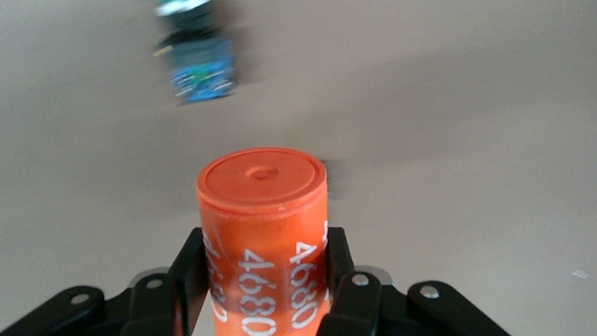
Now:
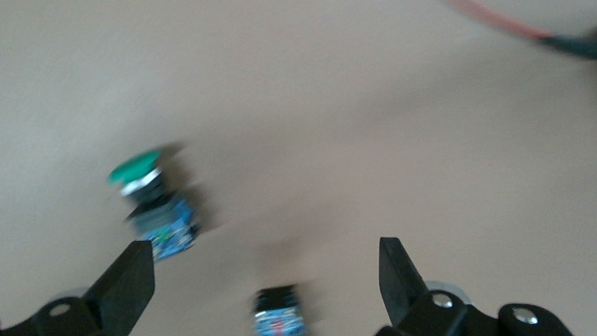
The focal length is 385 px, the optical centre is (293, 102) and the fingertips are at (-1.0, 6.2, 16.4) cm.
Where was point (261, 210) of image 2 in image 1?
[314, 74]
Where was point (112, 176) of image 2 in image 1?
out of view
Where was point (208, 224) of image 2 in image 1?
[250, 75]
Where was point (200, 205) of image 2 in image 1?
[245, 52]
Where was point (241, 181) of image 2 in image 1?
[300, 35]
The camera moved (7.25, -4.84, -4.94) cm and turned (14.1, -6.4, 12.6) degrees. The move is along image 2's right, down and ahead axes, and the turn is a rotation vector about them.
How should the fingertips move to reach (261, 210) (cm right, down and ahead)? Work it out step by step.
Match in image 1: (314, 74)
Lens distortion: small
Without the rotation = (314, 74) rotated by (-14.1, 6.4, -12.6) degrees = (362, 160)
Shift in x = 362 − 261 = 101 px
Pixels from centre = 362 − 293 = 69 px
Depth = (focal length × move right − pixels from centre × move ahead) / shift = (385 × 7.25 − 69 × (-4.94)) / 101 = (2791.25 − (-340.86)) / 101 = 3132.11 / 101 = 31.0 cm
Right of the camera = (x − centre x) × depth / focal length = (261 − 293) × 31.0 / 385 = -2.6 cm
Down from the camera = (y − centre y) × depth / focal length = (210 − 102) × 31.0 / 385 = 8.7 cm
From the fingertips = (right, down, depth) − fingertips = (-2.6, 8.7, 31.0) − (-1.0, 6.2, 16.4) = (-1.6, 2.5, 14.6) cm
Between the fingers? no
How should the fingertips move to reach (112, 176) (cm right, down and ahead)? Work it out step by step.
Match in image 1: out of view, so can't triangulate
Estimated depth ≈ 28.1 cm
Right of the camera = (x − centre x) × depth / focal length = (112 − 293) × 28.1 / 385 = -13.2 cm
Down from the camera = (y − centre y) × depth / focal length = (176 − 102) × 28.1 / 385 = 5.4 cm
From the fingertips = (right, down, depth) − fingertips = (-13.2, 5.4, 28.1) − (-1.0, 6.2, 16.4) = (-12.2, -0.8, 11.7) cm
Between the fingers? no
